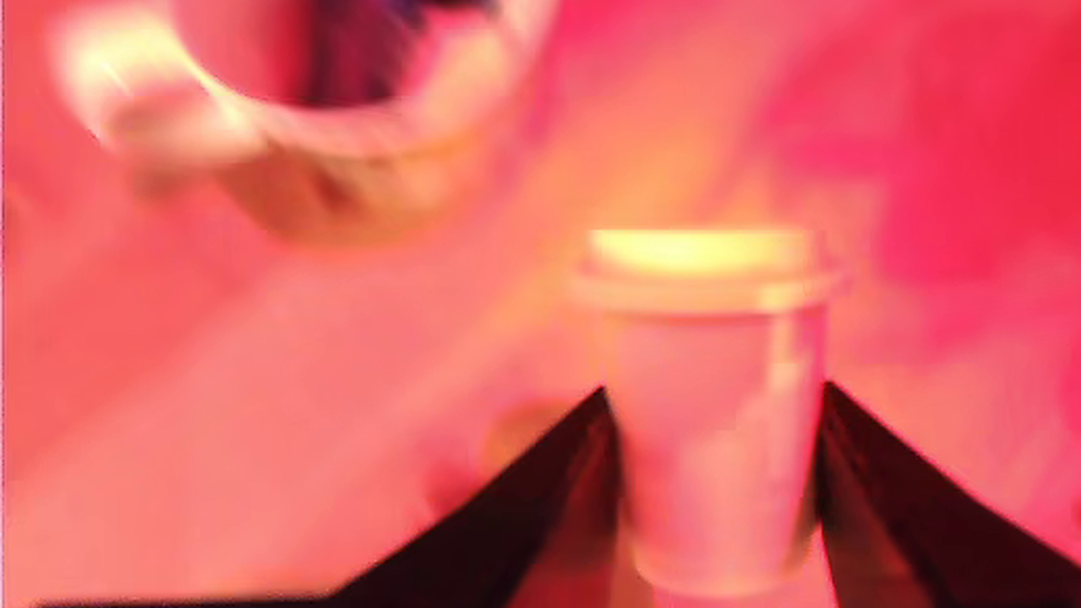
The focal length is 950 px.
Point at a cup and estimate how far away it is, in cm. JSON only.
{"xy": [707, 316], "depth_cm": 10.4}
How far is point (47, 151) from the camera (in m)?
0.261
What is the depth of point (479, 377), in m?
0.254
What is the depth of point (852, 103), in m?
0.282
